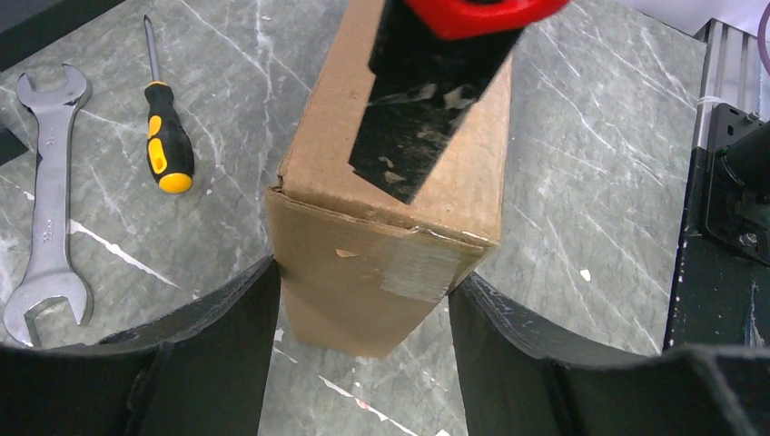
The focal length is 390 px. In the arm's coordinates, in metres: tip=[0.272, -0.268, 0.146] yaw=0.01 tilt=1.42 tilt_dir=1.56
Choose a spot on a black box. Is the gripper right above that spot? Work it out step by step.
Black box: pixel (35, 20)
Where the gripper would land: (345, 344)
Error right in the picture ≈ -0.269 m
Error up in the picture ≈ 0.237 m
Picture right, in the arm's axes = (cos(yaw), sin(yaw)) = (cos(0.01), sin(0.01)) = (1.000, 0.010)
Picture up, in the arm's axes = (-sin(yaw), cos(yaw)) = (-0.010, 1.000)
Move = error right × picture right + error up × picture up = -0.269 × (1.000, 0.010) + 0.237 × (-0.010, 1.000) = (-0.271, 0.234) m
New position = tip + move = (0.272, -0.268) + (-0.271, 0.234) = (0.001, -0.034) m
Distance to move = √((-0.271)² + 0.234²) = 0.358 m
Lined up (within 0.02 m)? 0.358 ≥ 0.02, so no
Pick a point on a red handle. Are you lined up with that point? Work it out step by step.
Red handle: pixel (458, 18)
Where the gripper would land: (345, 344)
Error right in the picture ≈ -0.002 m
Error up in the picture ≈ -0.016 m, after correcting for the viewing angle (in raw pixels, the point is above the landing spot)
Picture right, in the arm's axes = (cos(yaw), sin(yaw)) = (cos(0.01), sin(0.01)) = (1.000, 0.010)
Picture up, in the arm's axes = (-sin(yaw), cos(yaw)) = (-0.010, 1.000)
Move = error right × picture right + error up × picture up = -0.002 × (1.000, 0.010) + (-0.016) × (-0.010, 1.000) = (-0.002, -0.016) m
New position = tip + move = (0.272, -0.268) + (-0.002, -0.016) = (0.270, -0.284) m
Distance to move = √((-0.002)² + (-0.016)²) = 0.016 m
Lined up (within 0.02 m)? 0.016 < 0.02, so yes
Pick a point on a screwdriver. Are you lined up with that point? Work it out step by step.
Screwdriver: pixel (169, 147)
Where the gripper would land: (345, 344)
Error right in the picture ≈ -0.134 m
Error up in the picture ≈ 0.121 m
Picture right, in the arm's axes = (cos(yaw), sin(yaw)) = (cos(0.01), sin(0.01)) = (1.000, 0.010)
Picture up, in the arm's axes = (-sin(yaw), cos(yaw)) = (-0.010, 1.000)
Move = error right × picture right + error up × picture up = -0.134 × (1.000, 0.010) + 0.121 × (-0.010, 1.000) = (-0.135, 0.120) m
New position = tip + move = (0.272, -0.268) + (-0.135, 0.120) = (0.137, -0.148) m
Distance to move = √((-0.135)² + 0.120²) = 0.181 m
Lined up (within 0.02 m)? 0.181 ≥ 0.02, so no
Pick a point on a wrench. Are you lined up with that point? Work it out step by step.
Wrench: pixel (52, 285)
Where the gripper would land: (345, 344)
Error right in the picture ≈ -0.184 m
Error up in the picture ≈ 0.024 m
Picture right, in the arm's axes = (cos(yaw), sin(yaw)) = (cos(0.01), sin(0.01)) = (1.000, 0.010)
Picture up, in the arm's axes = (-sin(yaw), cos(yaw)) = (-0.010, 1.000)
Move = error right × picture right + error up × picture up = -0.184 × (1.000, 0.010) + 0.024 × (-0.010, 1.000) = (-0.184, 0.022) m
New position = tip + move = (0.272, -0.268) + (-0.184, 0.022) = (0.088, -0.246) m
Distance to move = √((-0.184)² + 0.022²) = 0.185 m
Lined up (within 0.02 m)? 0.185 ≥ 0.02, so no
